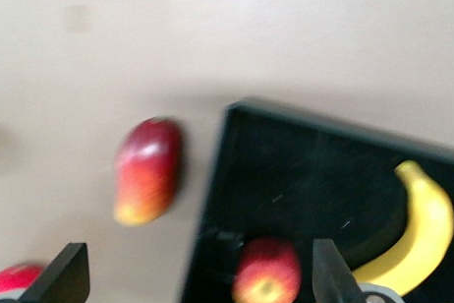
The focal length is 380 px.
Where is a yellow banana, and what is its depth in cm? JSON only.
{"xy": [408, 263], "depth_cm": 37.9}
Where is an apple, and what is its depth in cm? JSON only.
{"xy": [266, 283], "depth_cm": 38.5}
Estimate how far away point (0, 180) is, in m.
0.464
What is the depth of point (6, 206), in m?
0.470
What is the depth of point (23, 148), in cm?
45.1
